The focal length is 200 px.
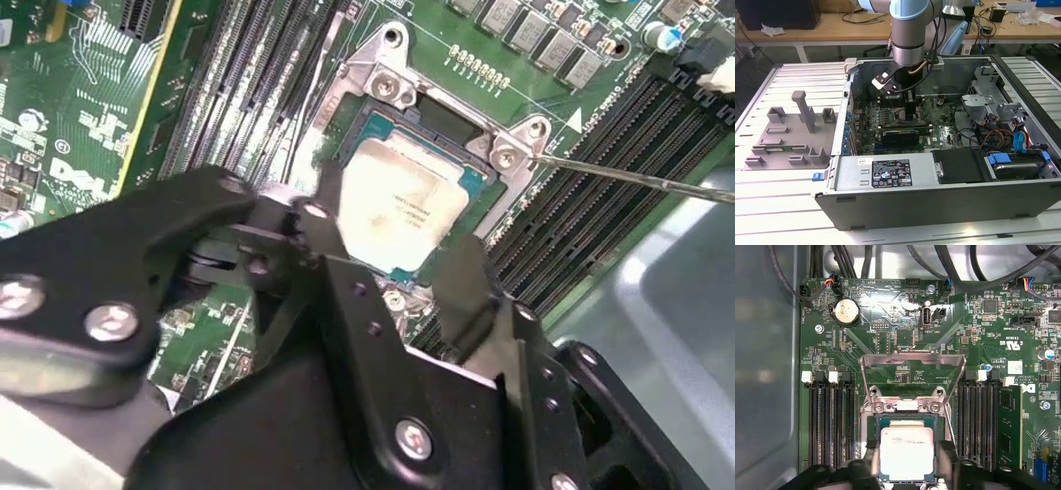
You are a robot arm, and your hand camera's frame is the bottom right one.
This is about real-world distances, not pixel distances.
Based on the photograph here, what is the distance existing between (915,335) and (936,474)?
0.118 m

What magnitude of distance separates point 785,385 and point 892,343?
9.1 centimetres

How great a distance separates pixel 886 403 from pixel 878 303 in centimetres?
8.5

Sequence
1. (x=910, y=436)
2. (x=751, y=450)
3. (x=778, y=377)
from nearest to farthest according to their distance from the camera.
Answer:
1. (x=751, y=450)
2. (x=778, y=377)
3. (x=910, y=436)

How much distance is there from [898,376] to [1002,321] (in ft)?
0.339

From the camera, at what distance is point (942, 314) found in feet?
0.552

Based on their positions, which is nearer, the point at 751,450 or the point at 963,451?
the point at 751,450

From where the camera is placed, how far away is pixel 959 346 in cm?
17.4

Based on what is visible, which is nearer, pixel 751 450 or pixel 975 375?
pixel 751 450

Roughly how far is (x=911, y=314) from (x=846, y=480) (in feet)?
0.432

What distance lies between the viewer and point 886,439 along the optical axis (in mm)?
163

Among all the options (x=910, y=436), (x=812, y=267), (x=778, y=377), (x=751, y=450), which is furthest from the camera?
(x=812, y=267)

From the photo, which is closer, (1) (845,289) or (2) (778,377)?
(2) (778,377)

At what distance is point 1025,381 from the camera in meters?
0.175

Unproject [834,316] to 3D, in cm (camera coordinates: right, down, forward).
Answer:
(-5.2, -4.5, 16.8)

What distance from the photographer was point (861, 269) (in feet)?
0.609

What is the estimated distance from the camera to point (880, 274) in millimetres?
188

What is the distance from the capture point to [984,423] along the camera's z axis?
170 mm

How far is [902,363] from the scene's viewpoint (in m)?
0.173

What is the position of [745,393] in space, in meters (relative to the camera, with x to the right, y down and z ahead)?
(-0.085, 0.013, 0.112)

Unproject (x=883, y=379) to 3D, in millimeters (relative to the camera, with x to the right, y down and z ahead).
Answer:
(-12, 8, 172)

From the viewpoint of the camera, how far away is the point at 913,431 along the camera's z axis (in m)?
0.164

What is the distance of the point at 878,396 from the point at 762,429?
0.083 metres
